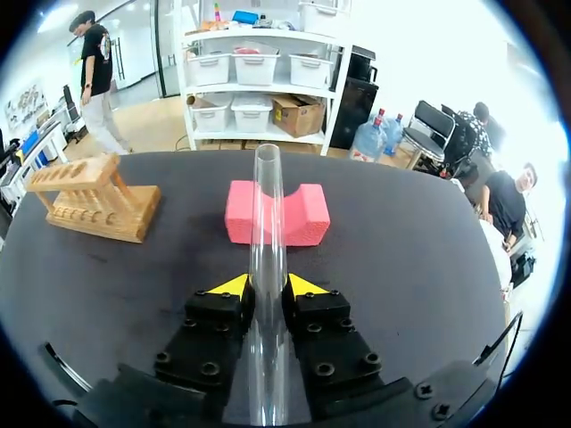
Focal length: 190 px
What's the spatial distance between the surface at (x=135, y=296) and the surface at (x=326, y=306)?
Answer: Measured in 3D, the distance from the surface at (x=135, y=296) to the surface at (x=326, y=306) is 0.159 metres.
Where along the depth axis is the surface at (x=326, y=306), counting from the camera?
Answer: The distance between the camera and the surface at (x=326, y=306) comes out to 0.070 metres.
Can you measure the surface at (x=112, y=222) to the surface at (x=197, y=310)?
Answer: The distance separating the surface at (x=112, y=222) and the surface at (x=197, y=310) is roughly 0.161 metres.
Is the surface at (x=413, y=213) further back in the scene than the surface at (x=112, y=222)?
Answer: Yes.
Which is nearer to us in this shot, the surface at (x=135, y=296) or the surface at (x=197, y=310)?
Answer: Of the two, the surface at (x=135, y=296) and the surface at (x=197, y=310), the one nearest the camera is the surface at (x=197, y=310).
